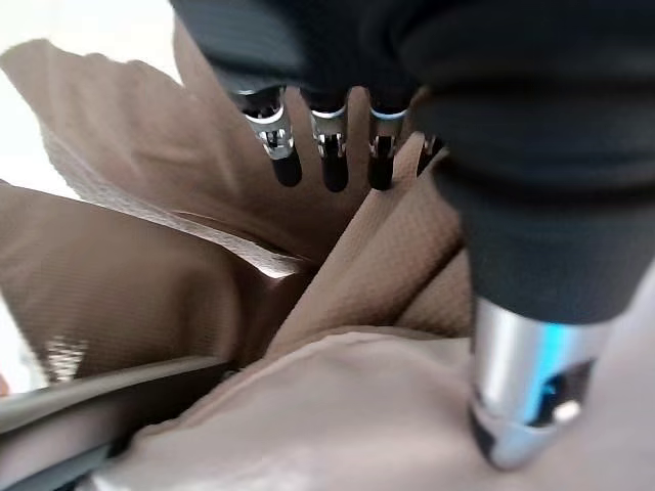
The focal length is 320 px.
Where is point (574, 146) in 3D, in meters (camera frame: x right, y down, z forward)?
(0.034, -0.017, 0.046)

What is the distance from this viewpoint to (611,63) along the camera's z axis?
4.1 cm

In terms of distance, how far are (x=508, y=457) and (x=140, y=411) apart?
123 millimetres

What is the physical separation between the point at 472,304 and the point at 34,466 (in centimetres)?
12.8

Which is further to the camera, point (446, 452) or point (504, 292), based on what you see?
point (446, 452)

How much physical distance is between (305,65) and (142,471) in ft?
0.422

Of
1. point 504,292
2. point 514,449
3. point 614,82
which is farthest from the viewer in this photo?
point 514,449

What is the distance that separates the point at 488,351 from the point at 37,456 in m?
0.128

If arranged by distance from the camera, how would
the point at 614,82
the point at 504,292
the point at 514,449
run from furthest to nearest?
the point at 514,449 → the point at 504,292 → the point at 614,82

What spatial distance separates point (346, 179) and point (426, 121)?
11.6 centimetres

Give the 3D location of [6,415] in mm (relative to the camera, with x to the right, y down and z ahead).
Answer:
(-92, 43, 88)

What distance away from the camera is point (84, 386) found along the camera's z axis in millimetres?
108

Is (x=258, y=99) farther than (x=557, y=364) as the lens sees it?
Yes

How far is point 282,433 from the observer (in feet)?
0.336

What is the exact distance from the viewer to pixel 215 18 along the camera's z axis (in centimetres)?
6.9

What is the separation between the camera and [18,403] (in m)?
0.094

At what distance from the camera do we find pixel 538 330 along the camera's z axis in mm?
65

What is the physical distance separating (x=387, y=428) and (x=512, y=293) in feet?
0.207

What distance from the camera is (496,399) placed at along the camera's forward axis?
8.1cm

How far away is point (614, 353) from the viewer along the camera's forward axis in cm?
11.0

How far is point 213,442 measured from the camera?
0.340ft

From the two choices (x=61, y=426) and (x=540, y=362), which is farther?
(x=61, y=426)

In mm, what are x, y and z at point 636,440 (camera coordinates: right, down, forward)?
(96, 56, 101)
